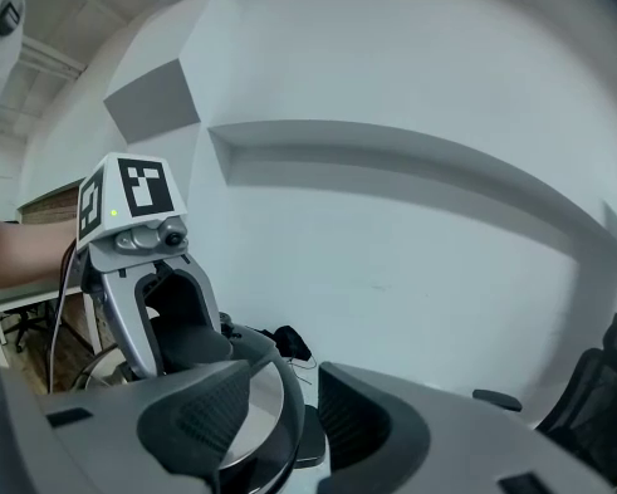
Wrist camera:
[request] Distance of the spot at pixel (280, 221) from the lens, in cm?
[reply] 63.5 cm
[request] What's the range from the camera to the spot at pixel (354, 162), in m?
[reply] 0.605 m
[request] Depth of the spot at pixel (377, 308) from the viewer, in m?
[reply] 0.594 m
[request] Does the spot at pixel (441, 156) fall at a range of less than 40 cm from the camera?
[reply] no
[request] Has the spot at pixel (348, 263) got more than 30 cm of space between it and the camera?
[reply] yes
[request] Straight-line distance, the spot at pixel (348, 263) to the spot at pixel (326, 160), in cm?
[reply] 34.6 cm
